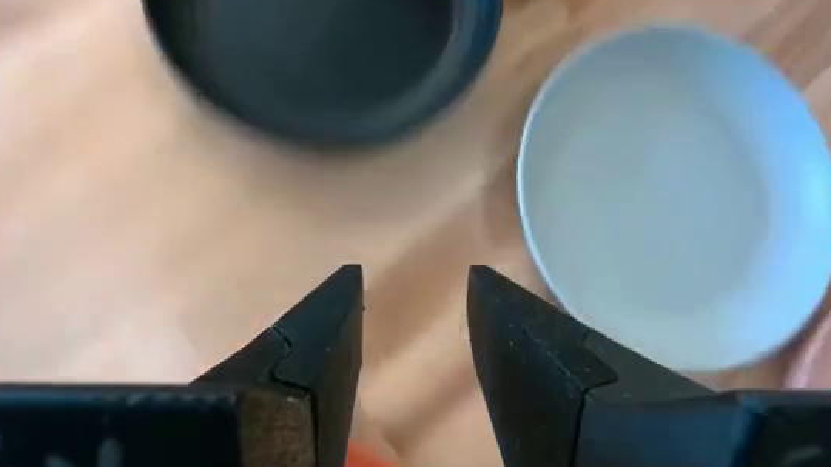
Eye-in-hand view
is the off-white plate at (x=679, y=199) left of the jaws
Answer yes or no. No
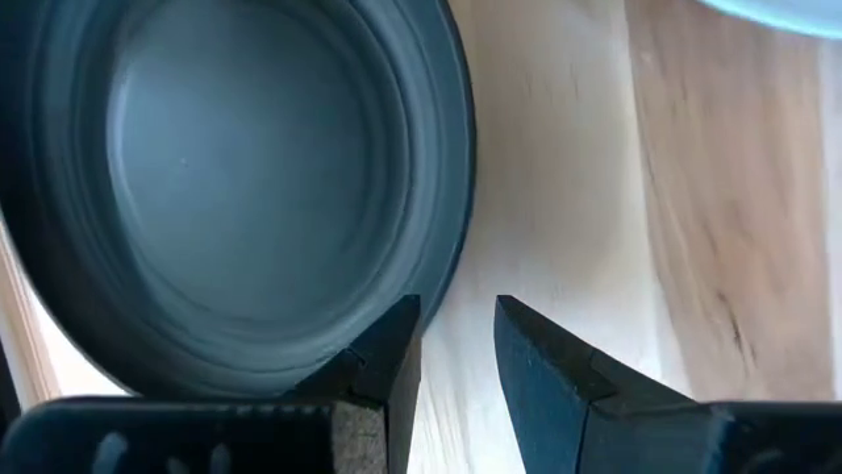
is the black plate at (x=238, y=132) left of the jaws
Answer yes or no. Yes
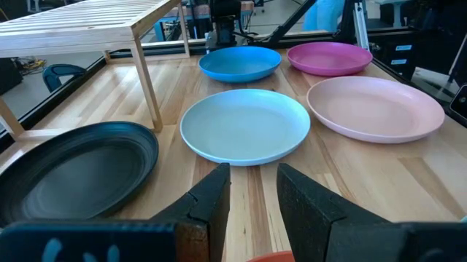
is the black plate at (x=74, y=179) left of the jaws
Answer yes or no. Yes
